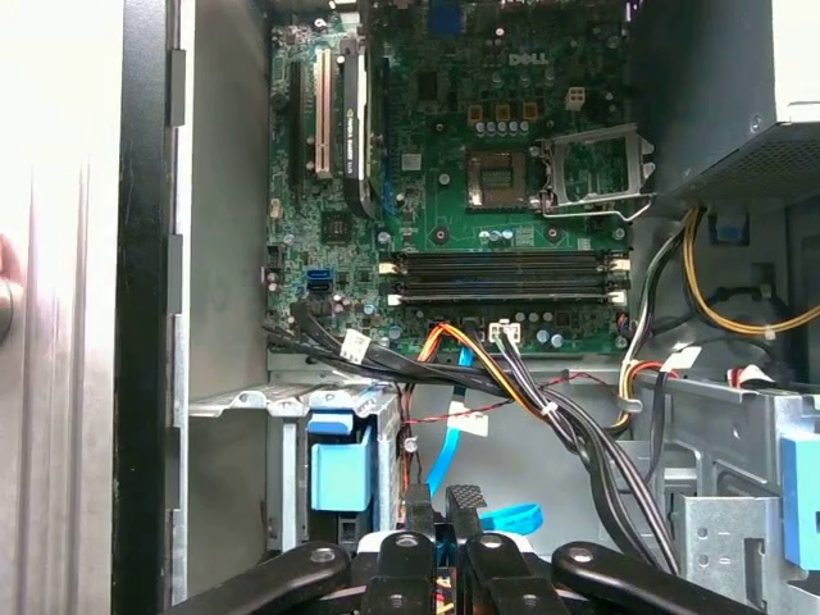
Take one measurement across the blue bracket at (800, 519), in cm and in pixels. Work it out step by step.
True span ≈ 4.7 cm
Edges: (800, 432), (800, 566)
Apparent span = 566 − 432 = 134 px
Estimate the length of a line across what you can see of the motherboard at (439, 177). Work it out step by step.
True span ≈ 24.6 cm
Edges: (270, 177), (643, 177)
Apparent span = 643 − 270 = 373 px
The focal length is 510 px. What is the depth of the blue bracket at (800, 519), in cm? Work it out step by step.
Distance = focal length × true span ÷ apparent span = 510 × 4.7 ÷ 134 = 17.9 cm
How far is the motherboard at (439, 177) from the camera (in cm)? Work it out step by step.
Distance = focal length × true span ÷ apparent span = 510 × 24.6 ÷ 373 = 33.6 cm
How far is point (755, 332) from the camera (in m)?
0.28
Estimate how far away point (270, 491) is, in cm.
36.0
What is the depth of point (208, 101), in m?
0.26
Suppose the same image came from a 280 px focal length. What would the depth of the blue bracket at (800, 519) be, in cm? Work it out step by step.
Distance = focal length × true span ÷ apparent span = 280 × 4.7 ÷ 134 = 9.8 cm
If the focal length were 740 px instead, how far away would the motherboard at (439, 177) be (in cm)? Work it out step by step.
Distance = focal length × true span ÷ apparent span = 740 × 24.6 ÷ 373 = 48.8 cm
